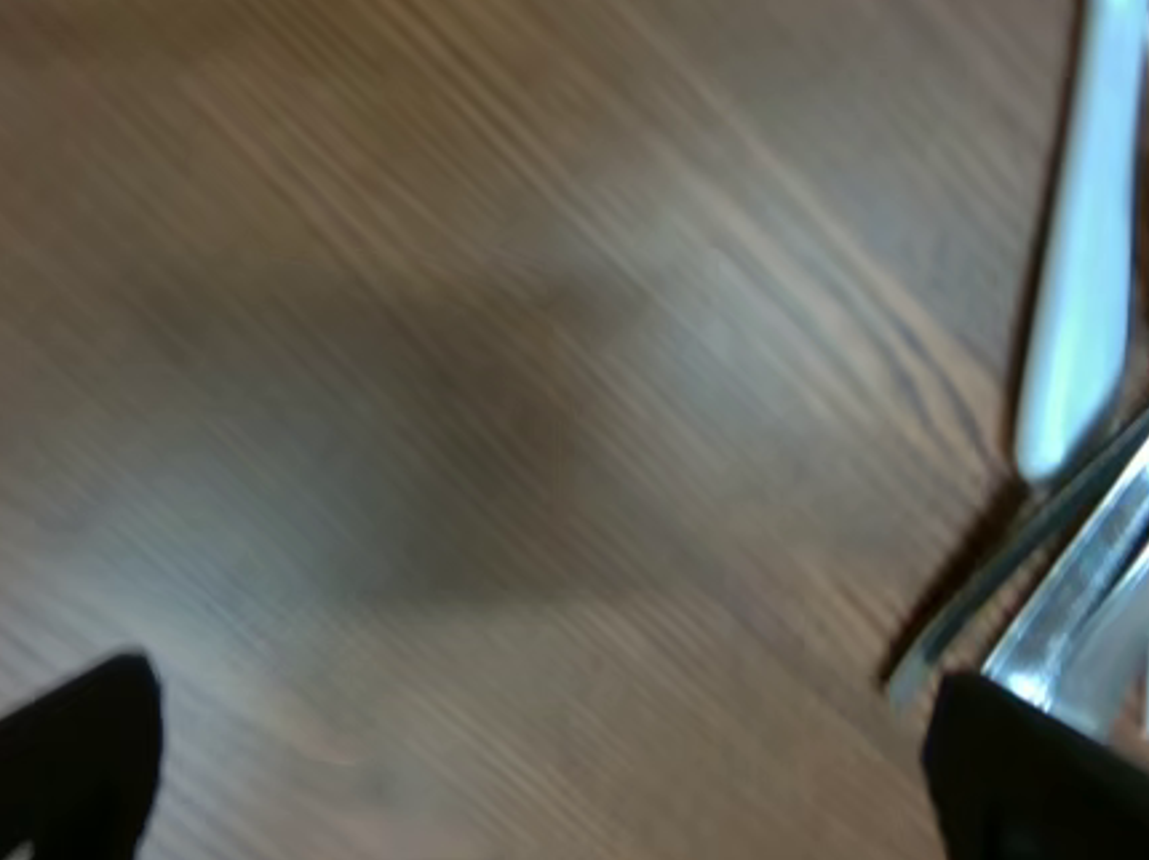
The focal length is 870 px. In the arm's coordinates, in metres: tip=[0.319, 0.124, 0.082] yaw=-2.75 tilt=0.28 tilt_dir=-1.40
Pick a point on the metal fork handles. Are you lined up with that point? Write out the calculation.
Metal fork handles: at (1136, 508)
Where the gripper would land: (520, 466)
Offset right in the image ≈ 0.139 m
Offset up in the image ≈ -0.010 m
Image right, in the arm's axes = (cos(yaw), sin(yaw)) = (cos(-2.75), sin(-2.75)) = (-0.924, -0.382)
Image up, in the arm's axes = (-sin(yaw), cos(yaw)) = (0.382, -0.924)
Move = offset right · image right + offset up · image up = 0.139 · (-0.924, -0.382) + (-0.010) · (0.382, -0.924) = (-0.132, -0.044) m
Target = tip + move = (0.319, 0.124) + (-0.132, -0.044) = (0.187, 0.080) m
Distance to move = √((-0.132)² + (-0.044)²) = 0.139 m
Lined up (within 0.02 m)? 0.139 ≥ 0.02, so no
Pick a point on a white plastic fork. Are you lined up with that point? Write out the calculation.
White plastic fork: at (1088, 204)
Where the gripper would land: (520, 466)
Offset right in the image ≈ 0.119 m
Offset up in the image ≈ 0.057 m
Image right, in the arm's axes = (cos(yaw), sin(yaw)) = (cos(-2.75), sin(-2.75)) = (-0.924, -0.382)
Image up, in the arm's axes = (-sin(yaw), cos(yaw)) = (0.382, -0.924)
Move = offset right · image right + offset up · image up = 0.119 · (-0.924, -0.382) + 0.057 · (0.382, -0.924) = (-0.088, -0.098) m
Target = tip + move = (0.319, 0.124) + (-0.088, -0.098) = (0.231, 0.026) m
Distance to move = √((-0.088)² + (-0.098)²) = 0.132 m
Lined up (within 0.02 m)? 0.132 ≥ 0.02, so no
